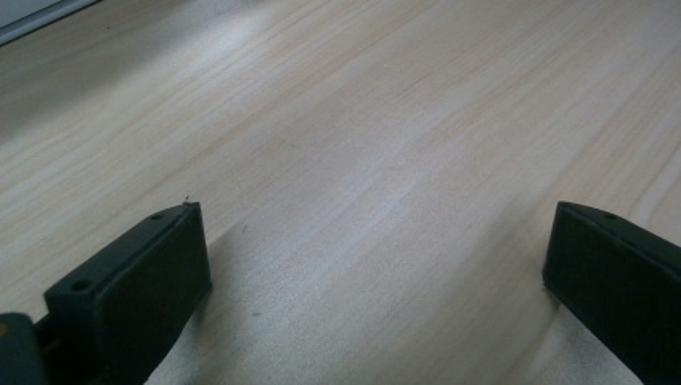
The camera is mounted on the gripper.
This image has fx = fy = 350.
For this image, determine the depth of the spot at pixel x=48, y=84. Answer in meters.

0.128m

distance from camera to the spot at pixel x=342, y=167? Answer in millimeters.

114mm

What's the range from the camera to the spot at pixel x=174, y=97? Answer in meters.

0.126m

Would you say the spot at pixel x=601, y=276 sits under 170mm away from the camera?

yes

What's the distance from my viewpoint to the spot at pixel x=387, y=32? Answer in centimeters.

14.2cm

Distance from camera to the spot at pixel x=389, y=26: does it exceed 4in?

yes

